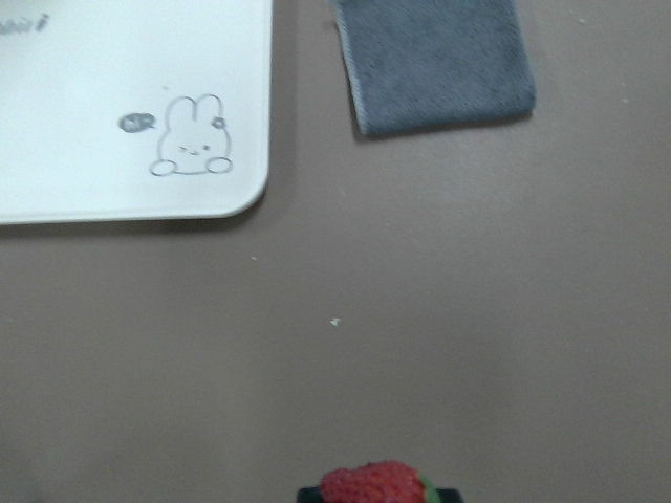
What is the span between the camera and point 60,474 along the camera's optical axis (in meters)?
0.309

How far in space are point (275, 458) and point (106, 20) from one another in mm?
345

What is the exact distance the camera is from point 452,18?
13.25 inches

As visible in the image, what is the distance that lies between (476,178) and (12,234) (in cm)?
33.1

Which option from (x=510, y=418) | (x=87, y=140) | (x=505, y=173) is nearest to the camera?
(x=510, y=418)

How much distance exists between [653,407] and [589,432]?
0.041 m

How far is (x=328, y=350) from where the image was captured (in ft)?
1.021

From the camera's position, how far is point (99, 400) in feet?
1.042

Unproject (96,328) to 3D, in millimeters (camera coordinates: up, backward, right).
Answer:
(-53, -328, -162)

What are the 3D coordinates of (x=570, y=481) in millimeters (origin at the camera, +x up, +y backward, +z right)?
(-134, -280, 136)

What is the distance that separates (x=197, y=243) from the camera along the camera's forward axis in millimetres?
336

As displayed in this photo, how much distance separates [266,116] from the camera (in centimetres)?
33.8

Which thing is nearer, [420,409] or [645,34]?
[420,409]

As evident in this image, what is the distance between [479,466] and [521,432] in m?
0.032

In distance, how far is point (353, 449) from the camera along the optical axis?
0.973ft

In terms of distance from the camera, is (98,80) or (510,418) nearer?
(510,418)

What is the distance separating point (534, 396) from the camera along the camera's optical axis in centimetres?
29.3

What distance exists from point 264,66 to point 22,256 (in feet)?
0.721

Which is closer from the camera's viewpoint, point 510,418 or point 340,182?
point 510,418

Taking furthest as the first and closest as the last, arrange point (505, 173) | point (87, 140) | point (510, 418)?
point (87, 140) → point (505, 173) → point (510, 418)

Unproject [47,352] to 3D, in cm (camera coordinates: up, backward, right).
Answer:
(-7.0, -32.8, -19.6)

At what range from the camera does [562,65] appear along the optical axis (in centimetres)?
33.4

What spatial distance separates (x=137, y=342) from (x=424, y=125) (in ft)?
0.792
